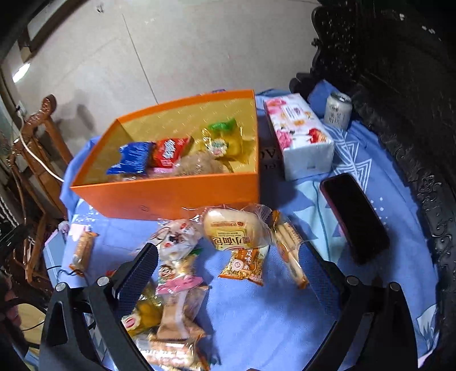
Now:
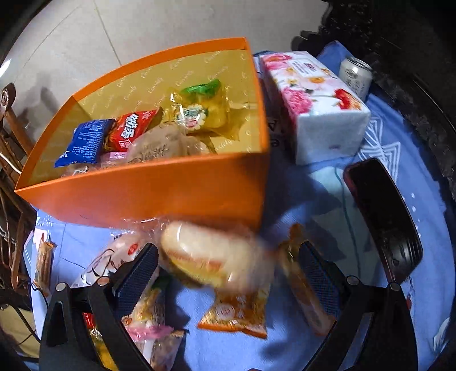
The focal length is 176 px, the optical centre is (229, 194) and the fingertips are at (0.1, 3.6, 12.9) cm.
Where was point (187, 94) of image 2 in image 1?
[212, 129]
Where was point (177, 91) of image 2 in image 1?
[206, 127]
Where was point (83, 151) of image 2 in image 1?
[134, 164]
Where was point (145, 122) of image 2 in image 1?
[181, 147]
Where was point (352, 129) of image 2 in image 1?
[322, 155]
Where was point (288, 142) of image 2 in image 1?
[281, 165]
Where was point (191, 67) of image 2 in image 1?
[215, 109]
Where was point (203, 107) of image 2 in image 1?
[225, 141]
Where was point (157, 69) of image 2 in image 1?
[190, 109]
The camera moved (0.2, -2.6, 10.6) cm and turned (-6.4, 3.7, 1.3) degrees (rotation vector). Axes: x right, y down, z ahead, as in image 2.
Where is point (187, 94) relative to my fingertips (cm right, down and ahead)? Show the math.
Same point in image 1: (212, 129)
Lens distortion: too large to triangulate
Depth by eye ~ 22.2 cm
Right of the camera ~ -6.1 cm
Down from the camera ~ -14.6 cm
Offset = (right, down, depth) - fingertips = (-6.1, -14.6, 22.2) - (0.1, 3.6, 12.9) = (-6.2, -18.2, 9.3) cm
Between the fingers? no
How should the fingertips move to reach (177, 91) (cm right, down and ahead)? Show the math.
Same point in image 1: (206, 127)
Lens distortion: too large to triangulate
Depth by eye ~ 23.7 cm
Right of the camera ~ -8.2 cm
Down from the camera ~ -16.3 cm
Offset = (right, down, depth) - fingertips = (-8.2, -16.3, 23.7) - (0.1, 3.6, 12.9) = (-8.3, -19.9, 10.8) cm
Between the fingers? no
